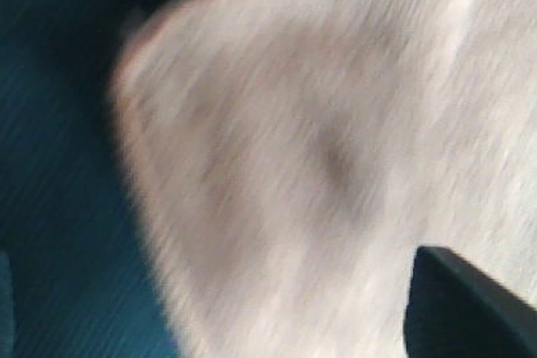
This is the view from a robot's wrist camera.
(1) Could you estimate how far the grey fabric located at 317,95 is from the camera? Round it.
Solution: The depth is 5 inches.
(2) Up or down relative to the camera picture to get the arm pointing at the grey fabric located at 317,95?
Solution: Move up in the image.
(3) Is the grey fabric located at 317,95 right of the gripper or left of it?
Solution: Looks like right.
